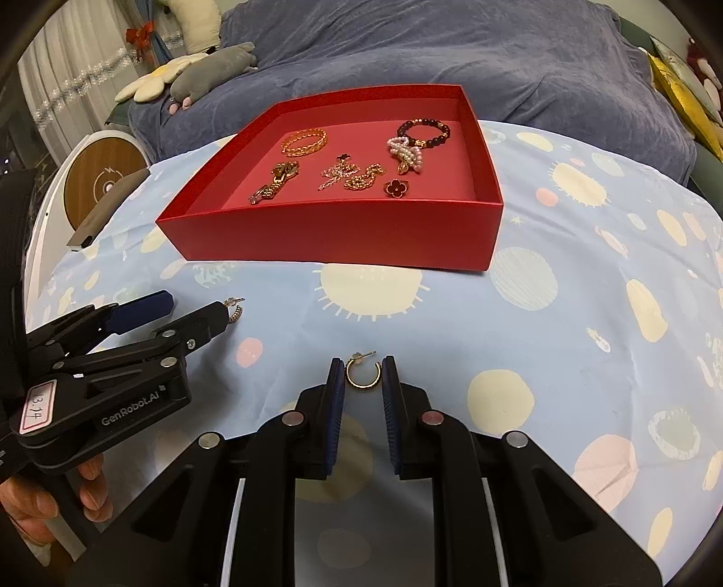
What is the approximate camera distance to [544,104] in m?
0.481

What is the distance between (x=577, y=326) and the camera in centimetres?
12.4

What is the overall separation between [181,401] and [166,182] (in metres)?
0.408

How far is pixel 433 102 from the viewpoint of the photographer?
0.261 m

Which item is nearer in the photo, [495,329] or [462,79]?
[495,329]

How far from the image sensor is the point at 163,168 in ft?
1.285

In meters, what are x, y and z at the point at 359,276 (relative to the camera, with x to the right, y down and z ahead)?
(-0.002, -0.010, 0.167)

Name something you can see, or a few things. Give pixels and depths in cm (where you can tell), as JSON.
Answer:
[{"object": "gold hoop earring", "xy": [363, 373]}, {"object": "red tray", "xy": [334, 235], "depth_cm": 15.2}]

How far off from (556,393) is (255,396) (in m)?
0.156

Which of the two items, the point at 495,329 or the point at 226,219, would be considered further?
the point at 226,219

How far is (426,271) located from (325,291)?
61mm

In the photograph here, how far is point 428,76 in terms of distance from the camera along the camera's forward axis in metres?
0.544

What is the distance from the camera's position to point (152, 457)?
0.375ft

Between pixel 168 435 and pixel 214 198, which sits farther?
pixel 214 198

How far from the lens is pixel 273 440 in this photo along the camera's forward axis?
65 mm

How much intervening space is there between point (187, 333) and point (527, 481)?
0.145 metres

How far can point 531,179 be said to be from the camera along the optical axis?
19.9cm

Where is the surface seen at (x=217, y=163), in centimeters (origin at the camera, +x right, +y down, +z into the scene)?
(-14.3, -12.8, 22.7)
